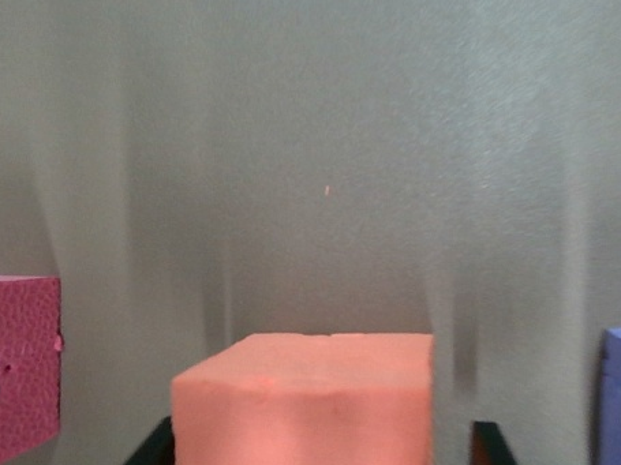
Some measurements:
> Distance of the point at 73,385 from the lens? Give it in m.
0.203 m.
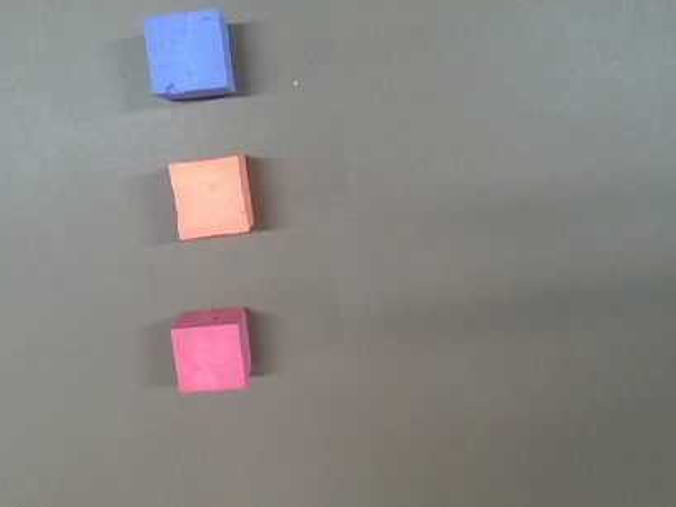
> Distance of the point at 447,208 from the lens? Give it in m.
0.599 m.
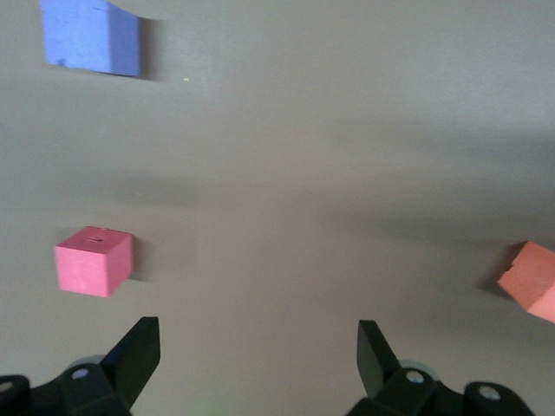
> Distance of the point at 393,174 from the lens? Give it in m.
0.380 m.
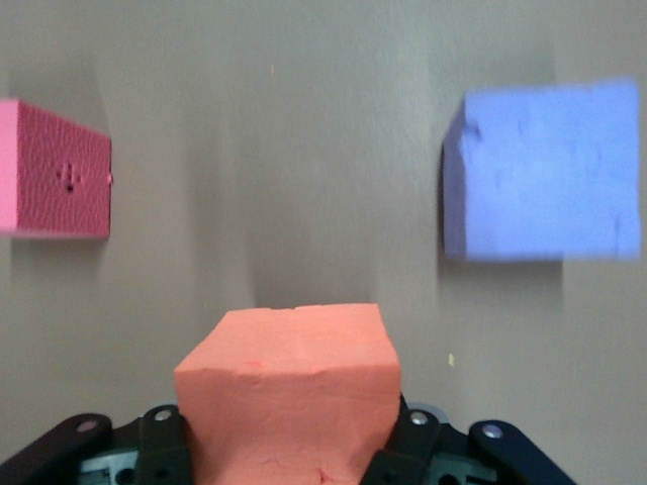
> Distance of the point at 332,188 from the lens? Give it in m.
0.211 m.
